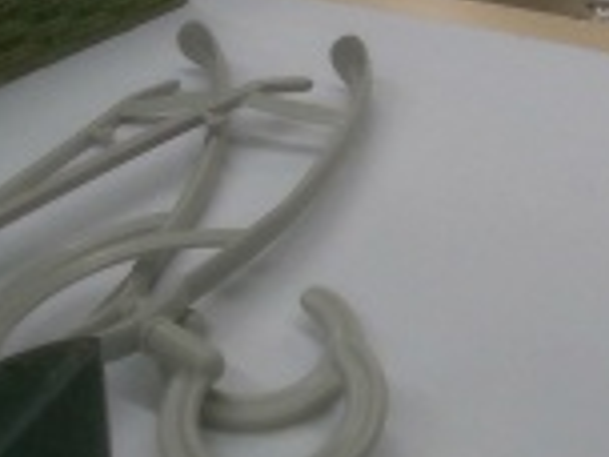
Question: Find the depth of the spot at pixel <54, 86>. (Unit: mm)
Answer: 453

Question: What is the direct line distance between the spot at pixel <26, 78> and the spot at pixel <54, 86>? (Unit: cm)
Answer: 2.3

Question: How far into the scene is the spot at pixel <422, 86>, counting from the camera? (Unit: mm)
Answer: 419

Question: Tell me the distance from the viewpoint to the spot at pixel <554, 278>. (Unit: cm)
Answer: 29.3

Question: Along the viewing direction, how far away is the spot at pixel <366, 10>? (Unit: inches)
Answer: 19.7

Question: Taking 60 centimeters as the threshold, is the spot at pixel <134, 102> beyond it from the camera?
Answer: no

